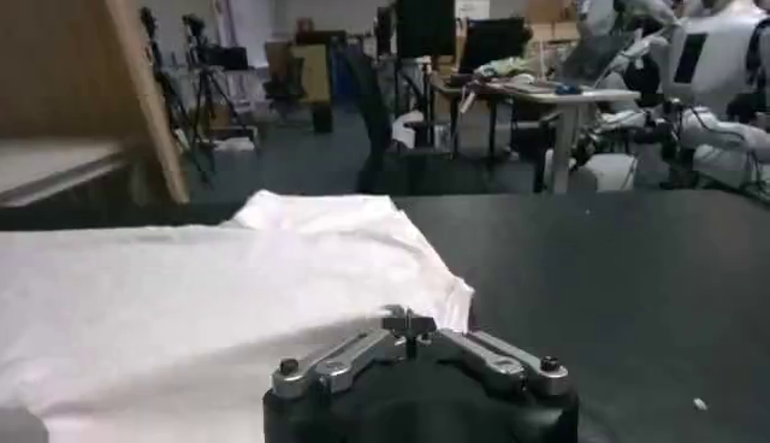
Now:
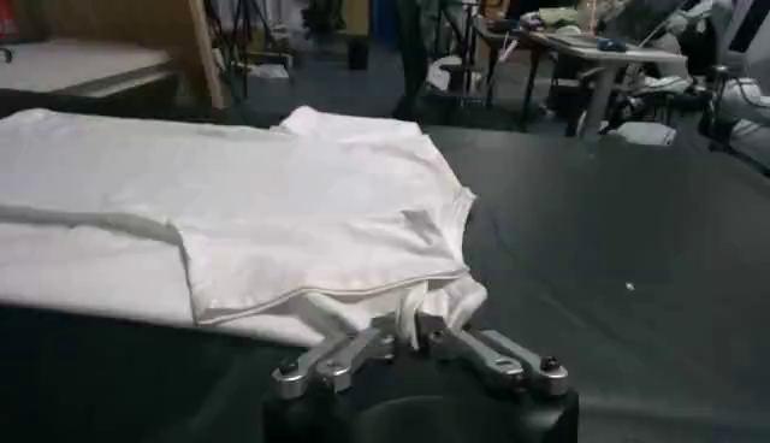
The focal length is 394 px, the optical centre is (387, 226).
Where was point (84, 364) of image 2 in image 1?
out of view
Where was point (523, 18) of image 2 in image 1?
[477, 71]
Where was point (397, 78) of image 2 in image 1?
[363, 138]
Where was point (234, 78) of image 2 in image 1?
[199, 155]
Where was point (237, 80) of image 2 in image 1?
[203, 155]
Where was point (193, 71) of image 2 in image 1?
[147, 159]
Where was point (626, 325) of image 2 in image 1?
out of view
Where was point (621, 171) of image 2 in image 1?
[626, 229]
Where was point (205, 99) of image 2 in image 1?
[160, 189]
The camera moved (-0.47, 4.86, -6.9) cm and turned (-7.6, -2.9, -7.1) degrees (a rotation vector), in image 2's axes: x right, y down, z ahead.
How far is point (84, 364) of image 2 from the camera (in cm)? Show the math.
In image 1: out of view, so can't triangulate
Depth: about 21.7 cm
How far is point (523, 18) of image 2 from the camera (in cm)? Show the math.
In image 1: (477, 71)
Lens distortion: small
Without the rotation = (477, 71) rotated by (7.6, 2.9, 7.1) degrees = (528, 19)
Parallax in x = 528 - 523 = 5 px, too small to triangulate
Depth: about 197.2 cm
